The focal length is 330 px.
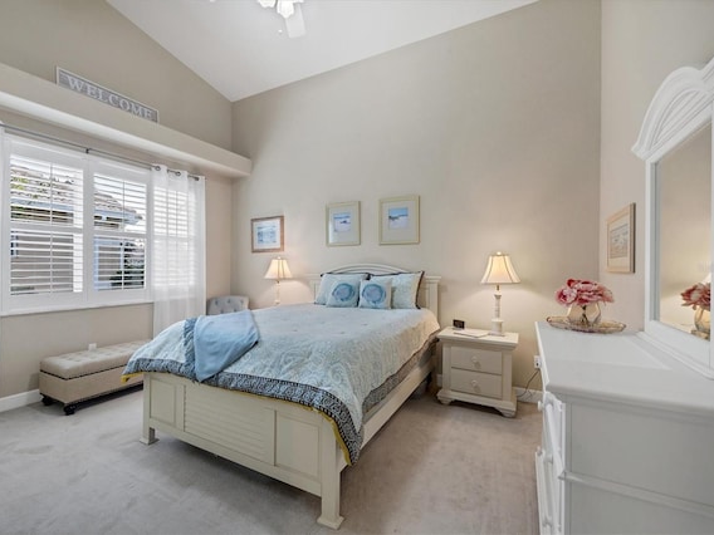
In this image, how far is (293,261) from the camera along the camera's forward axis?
430 centimetres

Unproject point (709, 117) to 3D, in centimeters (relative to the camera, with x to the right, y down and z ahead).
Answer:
(103, -44, 102)

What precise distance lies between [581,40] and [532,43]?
0.37 m

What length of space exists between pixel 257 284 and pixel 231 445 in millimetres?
2978

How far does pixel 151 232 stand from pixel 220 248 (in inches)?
40.8

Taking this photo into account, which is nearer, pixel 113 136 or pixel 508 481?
pixel 508 481

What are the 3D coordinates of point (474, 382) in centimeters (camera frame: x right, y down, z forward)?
(99, 97, 285)

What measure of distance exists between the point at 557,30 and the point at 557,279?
217cm

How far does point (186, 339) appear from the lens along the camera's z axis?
6.55 ft

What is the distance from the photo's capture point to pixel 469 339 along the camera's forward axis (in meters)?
2.85

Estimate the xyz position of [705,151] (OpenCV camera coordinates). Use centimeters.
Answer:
(104, -35, 105)

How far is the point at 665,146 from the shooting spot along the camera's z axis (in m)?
1.33

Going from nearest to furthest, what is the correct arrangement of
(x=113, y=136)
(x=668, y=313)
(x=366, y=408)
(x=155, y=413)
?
(x=668, y=313) → (x=366, y=408) → (x=155, y=413) → (x=113, y=136)

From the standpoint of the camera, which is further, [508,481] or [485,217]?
[485,217]

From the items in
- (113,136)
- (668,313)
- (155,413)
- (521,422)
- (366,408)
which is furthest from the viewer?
(113,136)

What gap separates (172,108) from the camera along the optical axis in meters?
3.94

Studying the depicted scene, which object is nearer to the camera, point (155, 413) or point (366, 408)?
point (366, 408)

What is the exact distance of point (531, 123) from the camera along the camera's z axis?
10.1ft

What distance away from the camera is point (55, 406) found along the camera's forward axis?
2748mm

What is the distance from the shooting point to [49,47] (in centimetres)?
286

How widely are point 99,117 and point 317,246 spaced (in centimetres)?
249

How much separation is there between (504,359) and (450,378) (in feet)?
1.58

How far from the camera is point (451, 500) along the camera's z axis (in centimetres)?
174
